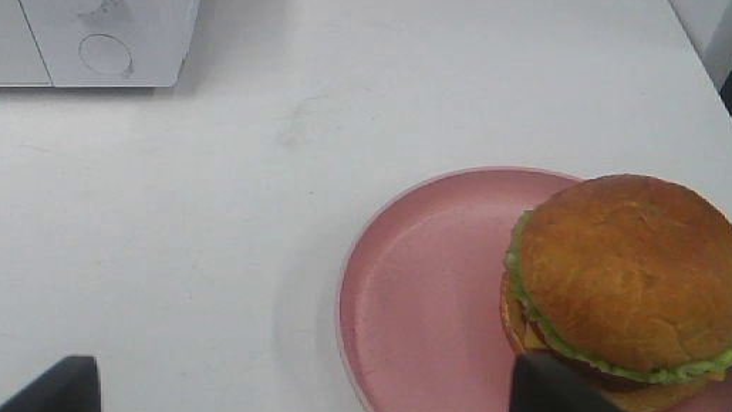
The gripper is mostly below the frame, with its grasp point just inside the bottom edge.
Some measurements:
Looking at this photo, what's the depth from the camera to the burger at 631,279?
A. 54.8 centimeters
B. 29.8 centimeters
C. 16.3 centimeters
B. 29.8 centimeters
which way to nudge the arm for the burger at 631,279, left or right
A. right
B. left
A. right
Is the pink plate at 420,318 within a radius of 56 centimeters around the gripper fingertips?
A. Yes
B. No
A. Yes
